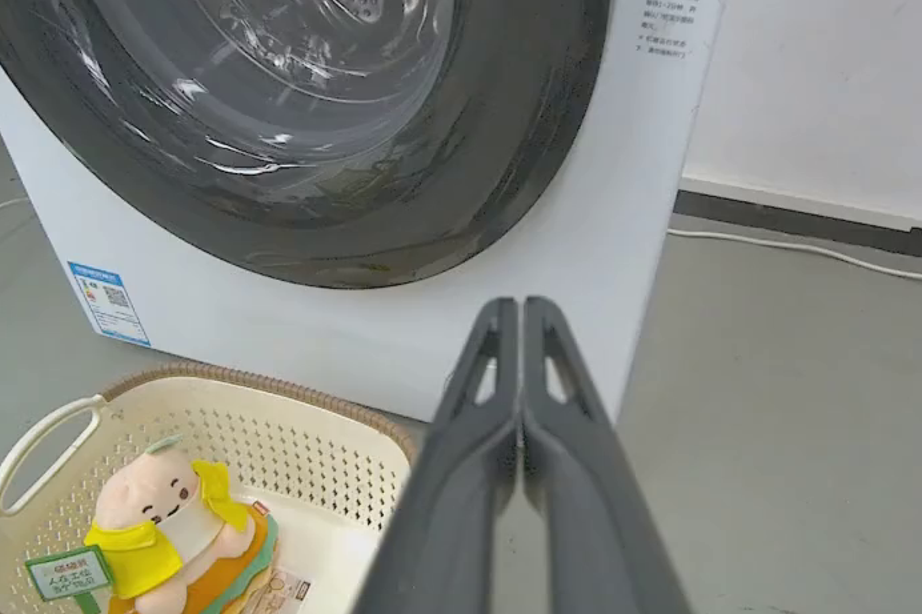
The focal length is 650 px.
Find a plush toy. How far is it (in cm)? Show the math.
Location: (184, 540)
Opposite edges: (95, 514), (243, 604)
Size in the image = √((243 − 95)² + (604 − 514)²) = 173 px
Actual size ≈ 13.4 cm
Depth = focal length × actual size ÷ size in the image = 650 × 13.4 ÷ 173 = 50.3 cm
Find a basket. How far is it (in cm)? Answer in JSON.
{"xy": [315, 453], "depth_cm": 58.7}
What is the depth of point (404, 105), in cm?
48.4
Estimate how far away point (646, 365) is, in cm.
80.4
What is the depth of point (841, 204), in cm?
96.5
